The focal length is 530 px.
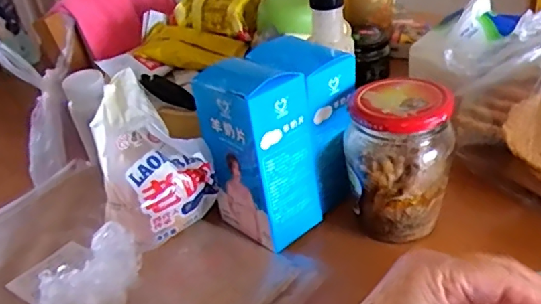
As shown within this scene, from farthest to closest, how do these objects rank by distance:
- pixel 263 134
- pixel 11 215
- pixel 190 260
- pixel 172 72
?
1. pixel 172 72
2. pixel 11 215
3. pixel 190 260
4. pixel 263 134

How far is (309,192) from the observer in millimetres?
484

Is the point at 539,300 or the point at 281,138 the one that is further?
the point at 281,138

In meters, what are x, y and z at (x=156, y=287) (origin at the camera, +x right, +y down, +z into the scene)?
(-0.096, 0.114, 0.449)

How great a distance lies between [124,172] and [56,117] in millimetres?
334

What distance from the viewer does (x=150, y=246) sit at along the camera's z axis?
0.479 meters

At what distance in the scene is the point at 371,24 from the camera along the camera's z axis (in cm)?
74.5

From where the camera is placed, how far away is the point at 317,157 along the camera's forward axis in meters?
0.476

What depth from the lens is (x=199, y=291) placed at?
462 millimetres

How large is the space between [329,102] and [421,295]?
0.241 metres

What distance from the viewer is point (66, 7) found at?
681 millimetres

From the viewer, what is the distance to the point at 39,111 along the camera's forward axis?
0.738m

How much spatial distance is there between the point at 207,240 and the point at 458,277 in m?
0.303

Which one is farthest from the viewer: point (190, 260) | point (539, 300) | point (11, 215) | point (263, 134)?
point (11, 215)

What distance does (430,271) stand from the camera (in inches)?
9.95

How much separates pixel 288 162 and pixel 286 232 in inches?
2.75

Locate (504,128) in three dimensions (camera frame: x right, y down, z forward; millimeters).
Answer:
(215, -22, 491)

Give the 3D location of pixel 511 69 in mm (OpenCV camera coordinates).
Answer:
(240, -83, 533)

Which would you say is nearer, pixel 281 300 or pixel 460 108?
pixel 281 300

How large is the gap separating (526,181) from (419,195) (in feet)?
0.453

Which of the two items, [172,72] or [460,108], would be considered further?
[172,72]

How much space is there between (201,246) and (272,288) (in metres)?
0.094

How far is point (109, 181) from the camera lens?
0.440m
